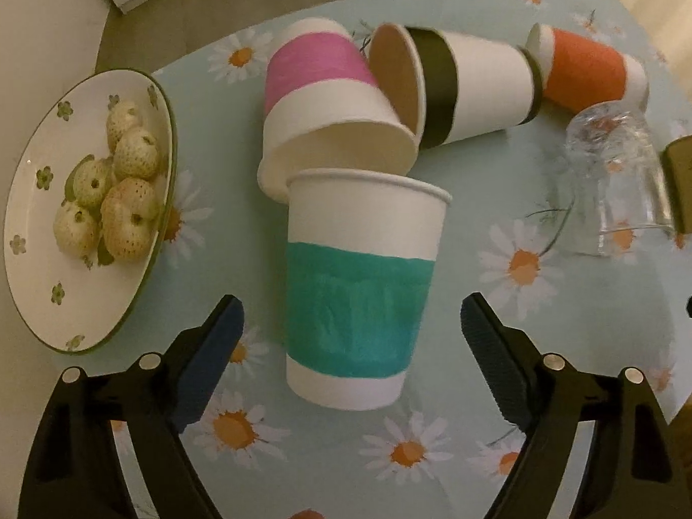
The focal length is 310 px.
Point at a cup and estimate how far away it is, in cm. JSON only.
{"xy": [363, 231], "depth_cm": 10.8}
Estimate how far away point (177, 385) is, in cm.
6.2
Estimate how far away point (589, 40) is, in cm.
14.9
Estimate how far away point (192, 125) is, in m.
0.191
